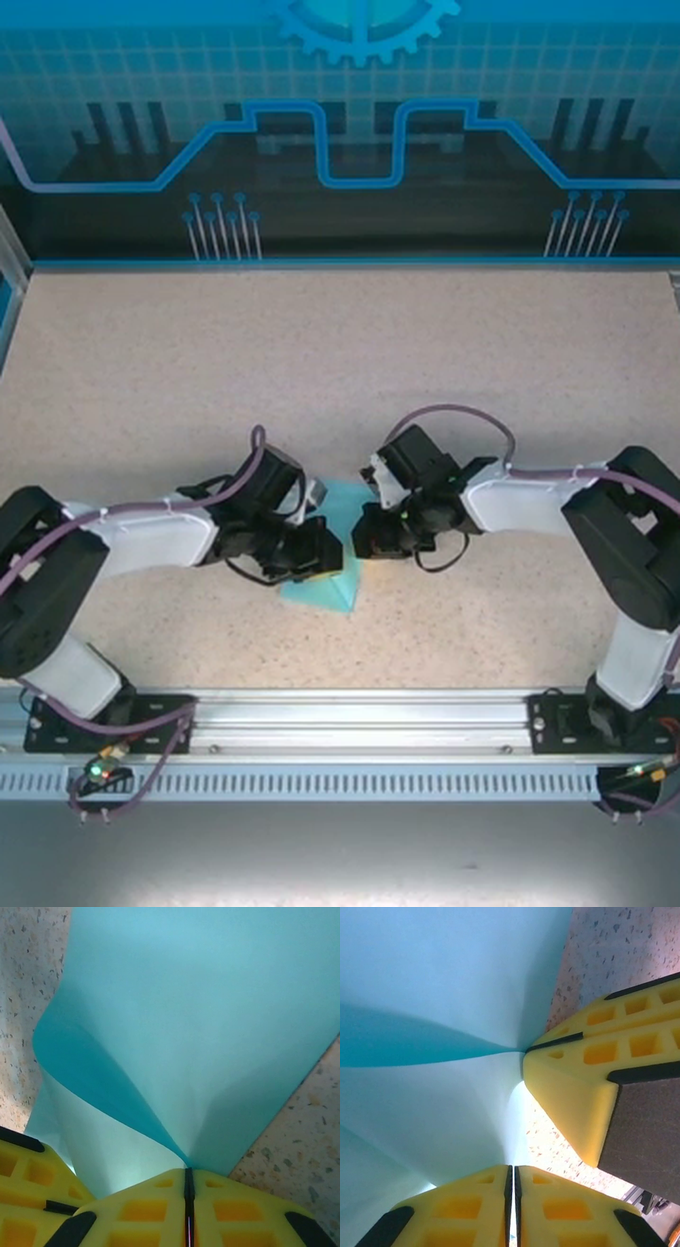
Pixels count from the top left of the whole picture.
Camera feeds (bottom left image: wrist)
nearer the camera? the paper at 227,1013 or point 16,937 -> paper at 227,1013
nearer the camera? point 87,1000 or point 246,1131 -> point 246,1131
nearer the camera? point 60,999 or point 265,1097 -> point 265,1097
Work out how far point 230,961 is from the camera's viewpoint. (Unit: cm) Leave out the unit. -> 6.9
